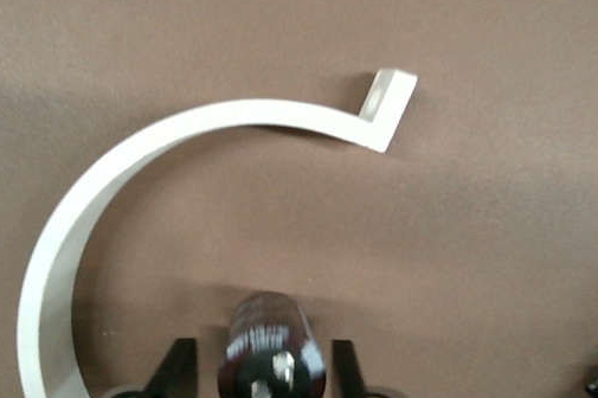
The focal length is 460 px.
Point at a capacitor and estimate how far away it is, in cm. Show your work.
Pixel: (270, 359)
Edges: (222, 360), (322, 360)
Apparent span = 322 − 222 = 100 px
True span ≈ 2.8 cm
Distance from the camera = focal length × true span ÷ apparent span = 460 × 2.8 ÷ 100 = 12.9 cm
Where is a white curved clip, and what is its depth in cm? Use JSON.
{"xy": [129, 158], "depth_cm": 13.4}
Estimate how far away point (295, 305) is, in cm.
16.2
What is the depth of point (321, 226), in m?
0.165
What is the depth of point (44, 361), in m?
0.145
